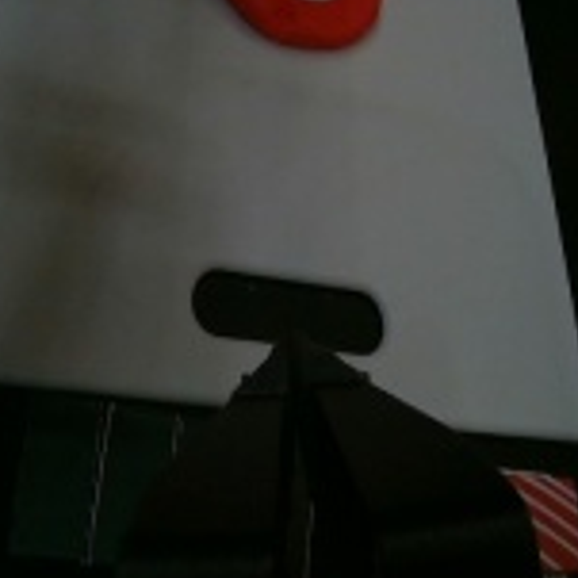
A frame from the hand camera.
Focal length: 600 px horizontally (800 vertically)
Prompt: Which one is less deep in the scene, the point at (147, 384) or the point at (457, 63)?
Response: the point at (147, 384)

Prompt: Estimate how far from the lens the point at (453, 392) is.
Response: 0.259 metres

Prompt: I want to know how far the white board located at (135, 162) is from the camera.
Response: 0.252 metres

